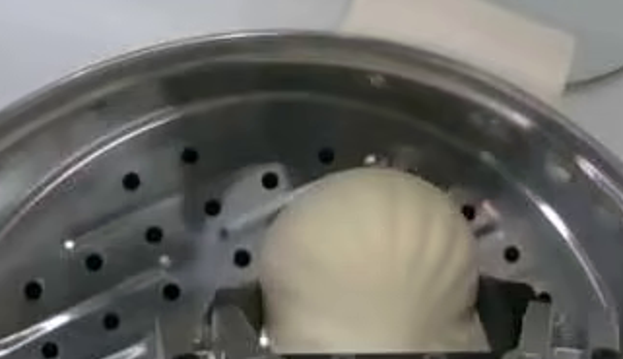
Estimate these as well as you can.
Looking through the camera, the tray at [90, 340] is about twenty-five centimetres away.
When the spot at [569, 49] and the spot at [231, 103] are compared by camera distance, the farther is the spot at [569, 49].
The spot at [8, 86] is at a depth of forty-one centimetres.
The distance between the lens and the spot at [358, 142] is twenty-seven centimetres.
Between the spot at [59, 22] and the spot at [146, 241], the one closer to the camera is the spot at [146, 241].
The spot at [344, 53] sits twenty-five centimetres from the camera.
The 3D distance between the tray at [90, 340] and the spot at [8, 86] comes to twenty-three centimetres.
